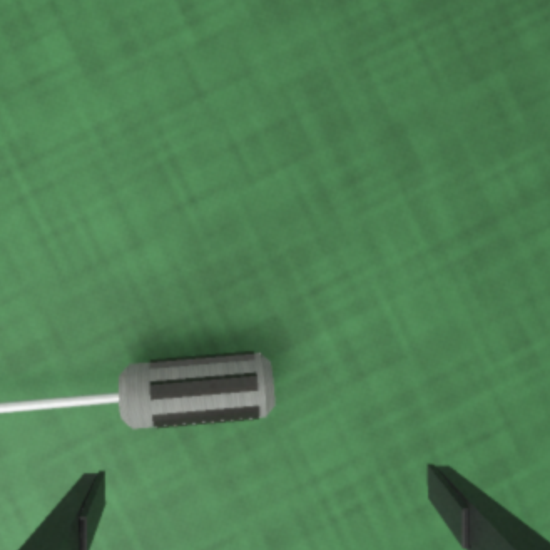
[request] Distance between end-effector fingertips and the screwdriver in millimetres?
[reply] 67 millimetres
